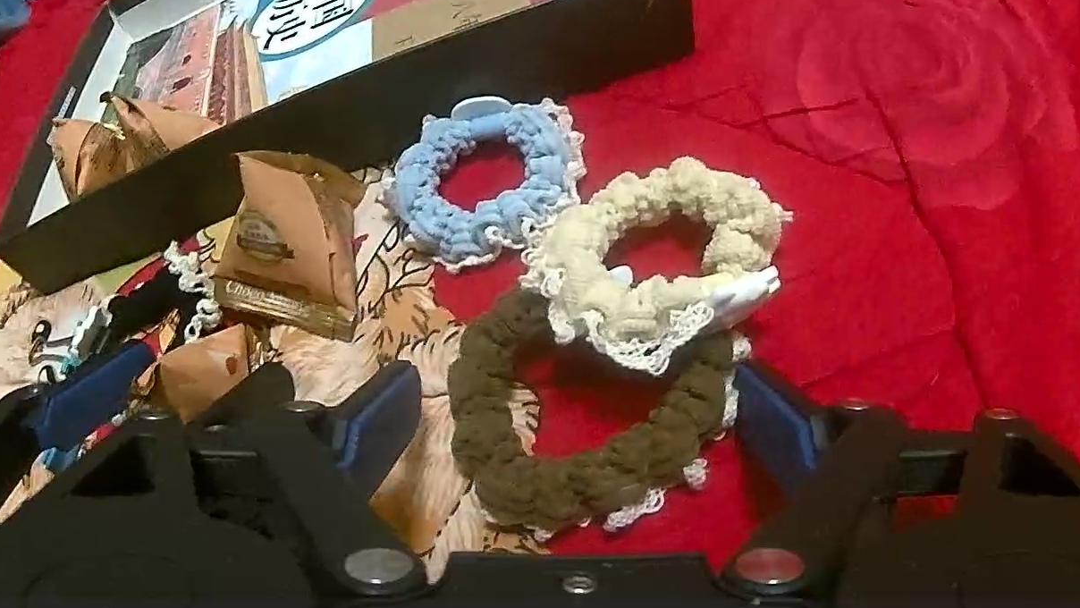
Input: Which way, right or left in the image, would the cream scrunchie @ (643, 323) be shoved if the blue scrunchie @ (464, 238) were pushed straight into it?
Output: right
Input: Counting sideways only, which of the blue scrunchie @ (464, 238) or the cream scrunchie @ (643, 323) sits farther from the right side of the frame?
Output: the blue scrunchie
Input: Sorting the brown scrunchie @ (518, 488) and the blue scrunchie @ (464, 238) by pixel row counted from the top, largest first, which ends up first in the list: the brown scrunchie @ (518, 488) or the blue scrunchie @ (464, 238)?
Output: the brown scrunchie
